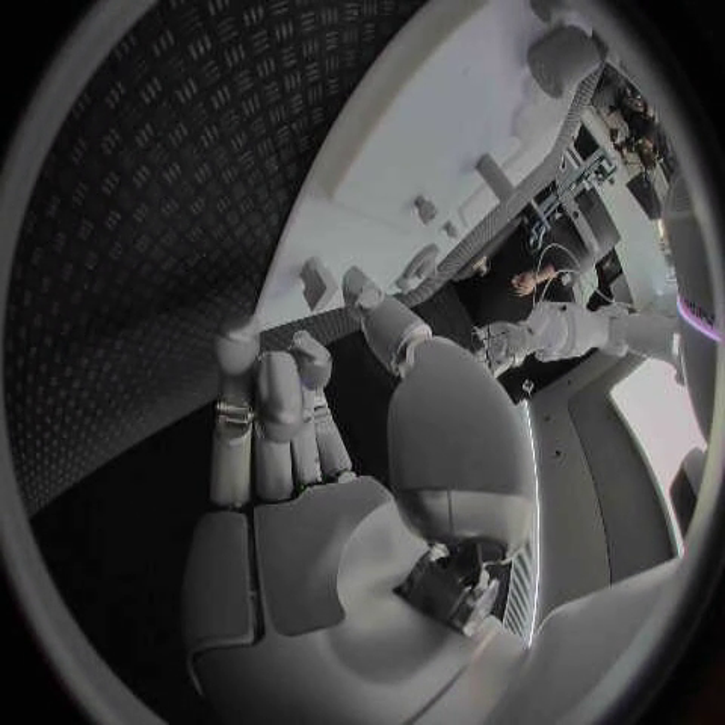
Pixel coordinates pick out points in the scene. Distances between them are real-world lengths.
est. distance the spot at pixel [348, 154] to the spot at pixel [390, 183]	35mm
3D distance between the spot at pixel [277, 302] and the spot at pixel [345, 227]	70mm
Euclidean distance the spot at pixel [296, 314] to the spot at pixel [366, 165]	135mm
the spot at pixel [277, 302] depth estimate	152mm
